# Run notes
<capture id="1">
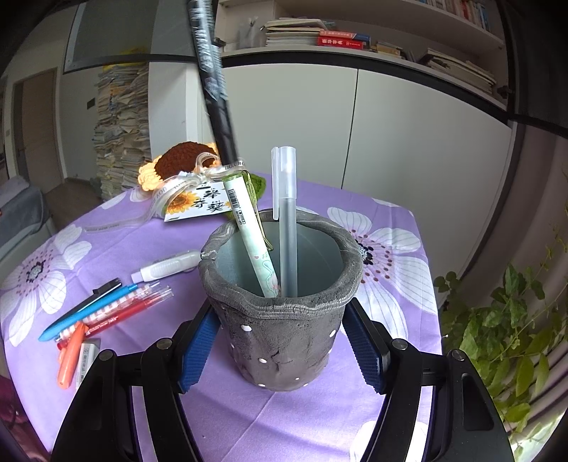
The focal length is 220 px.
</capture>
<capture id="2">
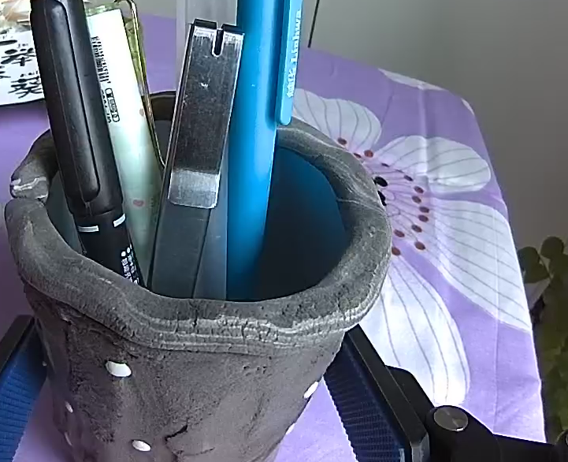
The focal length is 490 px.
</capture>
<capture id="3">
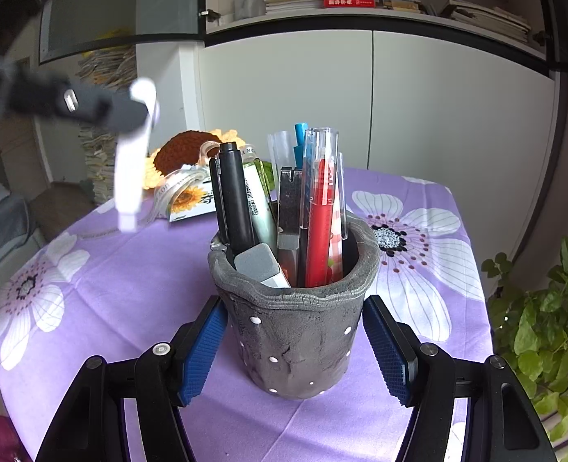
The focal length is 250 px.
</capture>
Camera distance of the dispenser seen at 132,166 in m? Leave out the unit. 0.103
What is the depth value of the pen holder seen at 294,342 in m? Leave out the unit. 0.090
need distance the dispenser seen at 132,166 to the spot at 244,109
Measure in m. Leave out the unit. 0.658
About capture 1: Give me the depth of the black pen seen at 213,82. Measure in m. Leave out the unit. 0.059
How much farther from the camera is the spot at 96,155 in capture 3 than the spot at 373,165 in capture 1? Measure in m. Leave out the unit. 0.593
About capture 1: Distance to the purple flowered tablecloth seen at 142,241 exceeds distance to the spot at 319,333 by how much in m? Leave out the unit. 0.169
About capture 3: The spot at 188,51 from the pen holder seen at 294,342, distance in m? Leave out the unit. 0.837
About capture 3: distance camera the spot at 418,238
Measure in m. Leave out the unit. 0.259
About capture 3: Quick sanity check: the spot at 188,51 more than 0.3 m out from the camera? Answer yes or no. Yes.
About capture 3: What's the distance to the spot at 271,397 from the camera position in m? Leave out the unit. 0.132
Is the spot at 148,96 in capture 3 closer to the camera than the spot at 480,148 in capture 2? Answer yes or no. Yes.
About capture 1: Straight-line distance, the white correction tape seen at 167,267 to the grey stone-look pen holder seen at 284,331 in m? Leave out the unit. 0.168
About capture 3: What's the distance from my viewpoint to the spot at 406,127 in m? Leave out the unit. 0.536
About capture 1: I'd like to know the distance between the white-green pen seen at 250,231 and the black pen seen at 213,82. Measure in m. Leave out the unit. 0.068
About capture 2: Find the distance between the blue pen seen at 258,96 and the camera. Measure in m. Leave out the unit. 0.091
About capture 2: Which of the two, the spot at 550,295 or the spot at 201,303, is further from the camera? spot at 550,295
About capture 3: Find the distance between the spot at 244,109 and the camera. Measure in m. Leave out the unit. 0.674
